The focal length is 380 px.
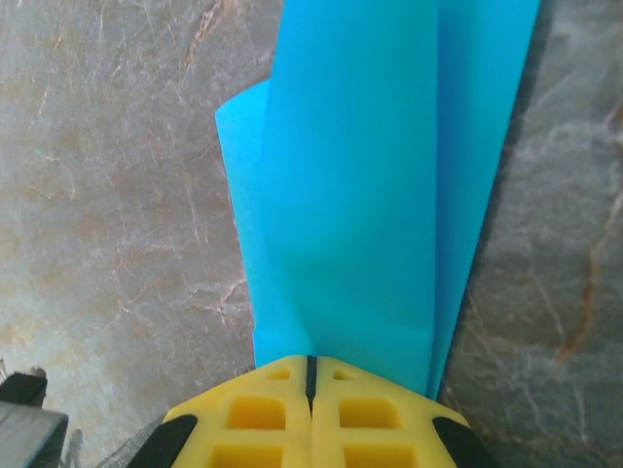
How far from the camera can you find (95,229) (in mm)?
183

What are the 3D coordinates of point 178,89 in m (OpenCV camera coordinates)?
(-0.041, -0.043, 0.114)

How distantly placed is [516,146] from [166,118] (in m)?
0.104

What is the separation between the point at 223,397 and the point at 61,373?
299 millimetres

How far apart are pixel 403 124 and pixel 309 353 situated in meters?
0.058

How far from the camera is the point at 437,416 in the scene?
6.4 cm

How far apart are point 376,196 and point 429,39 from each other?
0.028 meters

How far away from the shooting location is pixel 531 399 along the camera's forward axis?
62 mm

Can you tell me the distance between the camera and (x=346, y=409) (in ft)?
0.231

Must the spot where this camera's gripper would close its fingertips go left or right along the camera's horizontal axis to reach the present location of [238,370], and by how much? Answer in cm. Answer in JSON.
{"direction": "left", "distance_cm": 2.5}

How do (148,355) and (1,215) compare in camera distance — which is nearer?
(148,355)

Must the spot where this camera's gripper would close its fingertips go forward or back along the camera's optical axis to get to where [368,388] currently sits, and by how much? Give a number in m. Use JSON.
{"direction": "back", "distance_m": 0.021}

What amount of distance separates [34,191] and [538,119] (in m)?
0.290

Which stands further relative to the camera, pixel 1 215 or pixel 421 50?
pixel 1 215

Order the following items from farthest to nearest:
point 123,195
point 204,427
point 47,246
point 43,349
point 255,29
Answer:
point 43,349 > point 47,246 > point 123,195 > point 255,29 > point 204,427

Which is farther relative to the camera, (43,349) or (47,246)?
(43,349)

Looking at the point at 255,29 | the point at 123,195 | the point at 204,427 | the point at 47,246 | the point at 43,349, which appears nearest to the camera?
the point at 204,427

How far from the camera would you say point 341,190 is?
7.7cm

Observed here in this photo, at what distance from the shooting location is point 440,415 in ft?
0.210

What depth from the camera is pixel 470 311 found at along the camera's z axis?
6.6 cm

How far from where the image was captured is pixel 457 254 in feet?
0.217

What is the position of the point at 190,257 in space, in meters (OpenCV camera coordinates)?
(-0.042, 0.009, 0.128)

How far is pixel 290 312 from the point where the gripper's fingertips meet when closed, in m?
0.016

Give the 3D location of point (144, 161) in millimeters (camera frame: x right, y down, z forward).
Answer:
(-62, -25, 137)

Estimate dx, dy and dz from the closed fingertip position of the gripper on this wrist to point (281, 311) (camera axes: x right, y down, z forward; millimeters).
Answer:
(-9, -15, 4)

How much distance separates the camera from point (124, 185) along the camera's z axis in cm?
15.3

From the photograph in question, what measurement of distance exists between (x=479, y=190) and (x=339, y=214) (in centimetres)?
2.8
